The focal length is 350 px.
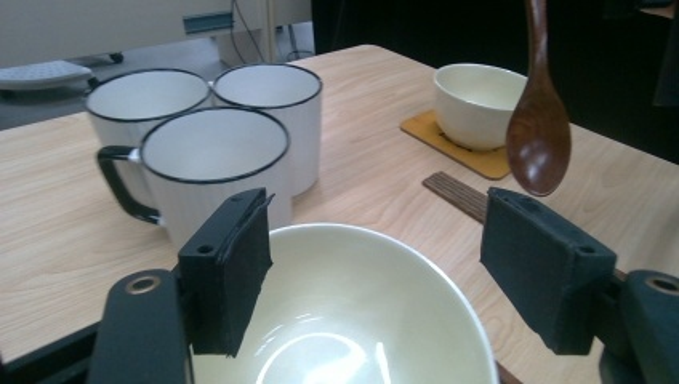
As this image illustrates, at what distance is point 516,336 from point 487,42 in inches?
42.18

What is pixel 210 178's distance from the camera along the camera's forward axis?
258mm

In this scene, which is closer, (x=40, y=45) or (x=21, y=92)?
(x=40, y=45)

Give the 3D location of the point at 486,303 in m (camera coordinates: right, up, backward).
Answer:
(0.104, -0.080, -0.247)

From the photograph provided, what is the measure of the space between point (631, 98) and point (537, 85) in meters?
0.774

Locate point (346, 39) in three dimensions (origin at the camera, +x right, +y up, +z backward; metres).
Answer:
(0.027, 0.652, -1.477)

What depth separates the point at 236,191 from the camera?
19.0 cm

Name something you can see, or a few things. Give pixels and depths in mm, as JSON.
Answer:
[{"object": "bowl", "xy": [353, 319], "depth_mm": 192}, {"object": "hanging spoon", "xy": [538, 136], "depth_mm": 222}]

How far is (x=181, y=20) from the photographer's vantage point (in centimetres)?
134.5

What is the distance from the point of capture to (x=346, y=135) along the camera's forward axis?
0.408 m

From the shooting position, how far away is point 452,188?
13.37 inches

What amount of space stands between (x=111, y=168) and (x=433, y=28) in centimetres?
124.9

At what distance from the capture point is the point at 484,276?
0.869 feet

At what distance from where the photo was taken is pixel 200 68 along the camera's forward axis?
190.6 cm

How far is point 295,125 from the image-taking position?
0.869 ft

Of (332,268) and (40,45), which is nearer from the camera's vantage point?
(332,268)

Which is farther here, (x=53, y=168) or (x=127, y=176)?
(x=53, y=168)

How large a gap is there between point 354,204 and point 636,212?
0.275 m
